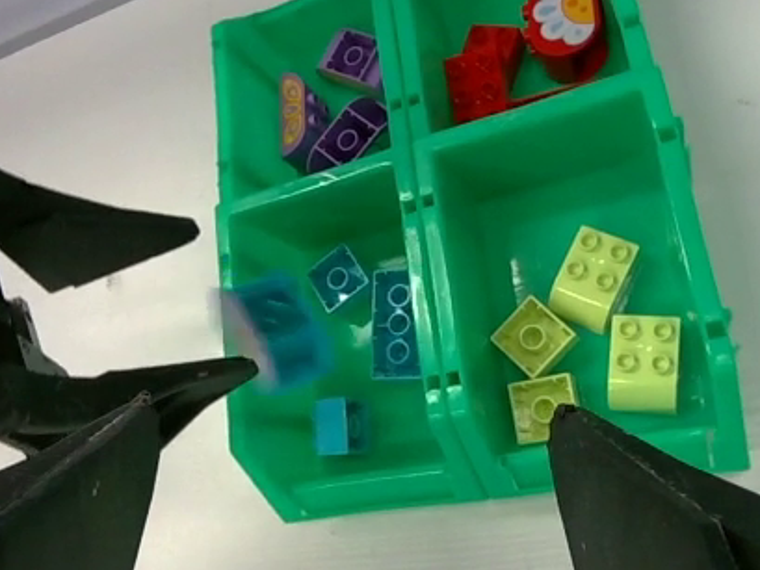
The lateral move that lines the hand up with the purple brick at (350, 62) is 0.3 cm left.
The approach-axis offset between the TCP and the yellow-green lego at (589, 292) is 17.2 cm.
With respect to the fingers, the yellow-green lego at (589, 292) is located on the right.
